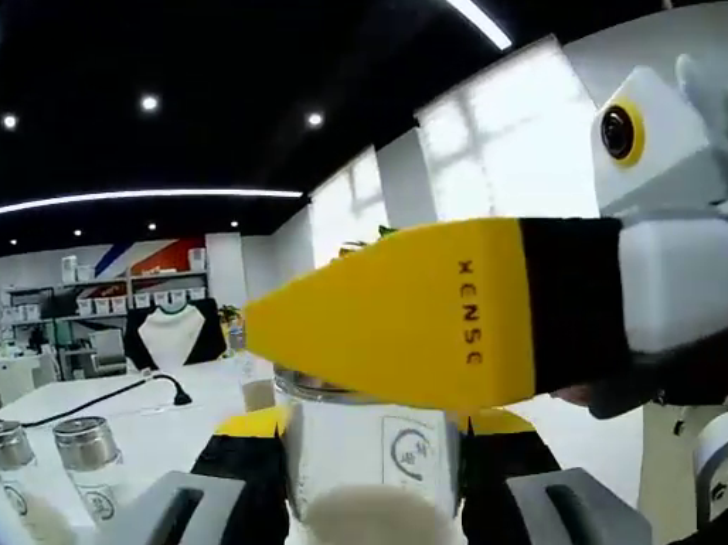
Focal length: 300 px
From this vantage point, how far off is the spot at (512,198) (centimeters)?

Looks like 217.5 centimeters.

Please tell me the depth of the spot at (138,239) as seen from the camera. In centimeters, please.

419.6 centimeters, roughly.

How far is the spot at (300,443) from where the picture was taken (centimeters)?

The depth is 7.6 centimeters.

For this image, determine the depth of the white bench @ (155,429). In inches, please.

Close to 12.1 inches.

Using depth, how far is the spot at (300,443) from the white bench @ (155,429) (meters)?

About 0.407 meters.

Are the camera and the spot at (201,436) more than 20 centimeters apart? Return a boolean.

True

